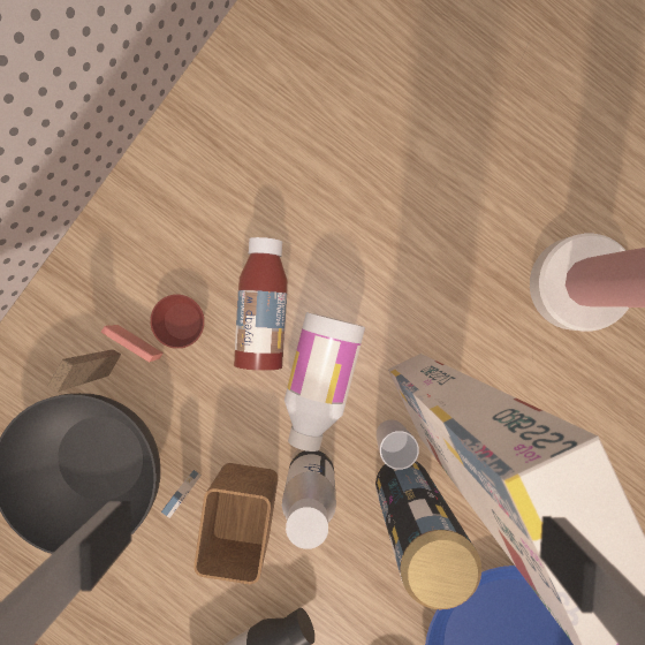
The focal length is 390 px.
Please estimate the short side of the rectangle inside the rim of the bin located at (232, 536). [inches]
2
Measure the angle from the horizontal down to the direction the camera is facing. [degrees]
88
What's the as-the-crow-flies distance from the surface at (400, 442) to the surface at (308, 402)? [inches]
4
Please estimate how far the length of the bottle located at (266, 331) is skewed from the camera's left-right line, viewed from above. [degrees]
86
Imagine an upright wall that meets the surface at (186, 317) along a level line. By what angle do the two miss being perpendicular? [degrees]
0
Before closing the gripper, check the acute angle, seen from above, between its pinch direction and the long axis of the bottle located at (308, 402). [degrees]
77
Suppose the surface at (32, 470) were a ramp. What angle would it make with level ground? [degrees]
44
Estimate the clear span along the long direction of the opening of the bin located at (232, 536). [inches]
3
